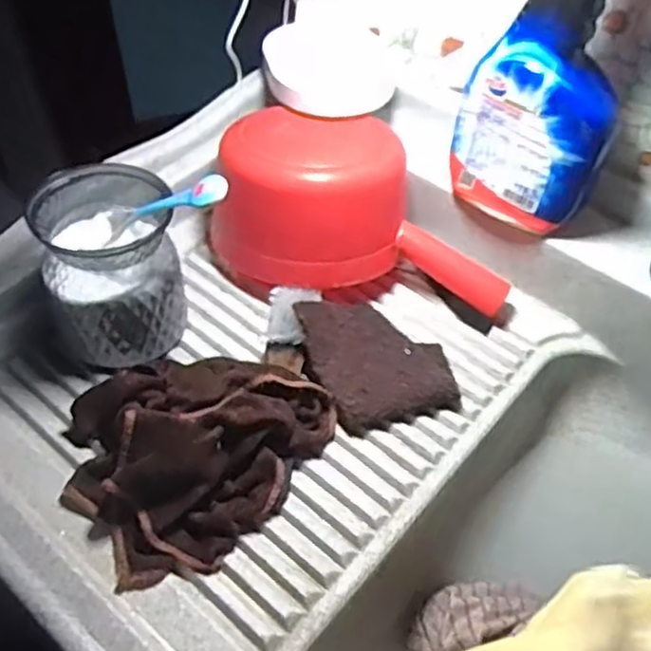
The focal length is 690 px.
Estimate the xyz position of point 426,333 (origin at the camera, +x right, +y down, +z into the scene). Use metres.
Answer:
(0.089, 0.007, 0.610)

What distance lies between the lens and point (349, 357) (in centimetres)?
55.0

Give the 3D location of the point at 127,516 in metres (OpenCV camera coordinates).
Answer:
(-0.129, 0.125, 0.450)

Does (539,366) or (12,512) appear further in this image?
(539,366)

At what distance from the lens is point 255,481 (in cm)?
46.9

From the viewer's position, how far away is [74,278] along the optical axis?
1.611ft

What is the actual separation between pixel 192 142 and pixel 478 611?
477mm

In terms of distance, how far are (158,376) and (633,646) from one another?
346mm

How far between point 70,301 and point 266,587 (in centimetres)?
24.3

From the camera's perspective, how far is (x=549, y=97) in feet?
1.71

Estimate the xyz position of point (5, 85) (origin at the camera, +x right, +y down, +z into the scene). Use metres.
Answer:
(-0.658, -0.492, 1.415)

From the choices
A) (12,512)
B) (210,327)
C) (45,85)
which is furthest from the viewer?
(45,85)

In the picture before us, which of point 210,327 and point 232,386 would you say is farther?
point 210,327

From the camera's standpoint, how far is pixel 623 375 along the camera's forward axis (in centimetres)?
62.9

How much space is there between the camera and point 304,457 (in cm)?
50.8

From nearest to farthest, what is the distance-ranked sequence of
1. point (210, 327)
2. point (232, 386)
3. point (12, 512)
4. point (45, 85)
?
point (12, 512), point (232, 386), point (210, 327), point (45, 85)

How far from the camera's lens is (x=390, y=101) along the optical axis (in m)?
0.68

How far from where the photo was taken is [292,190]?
581 millimetres

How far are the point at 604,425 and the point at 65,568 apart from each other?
1.615 ft

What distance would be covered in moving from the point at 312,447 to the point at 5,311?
0.879ft

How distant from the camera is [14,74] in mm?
1399

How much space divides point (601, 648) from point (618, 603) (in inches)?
0.86

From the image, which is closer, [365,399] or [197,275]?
[365,399]
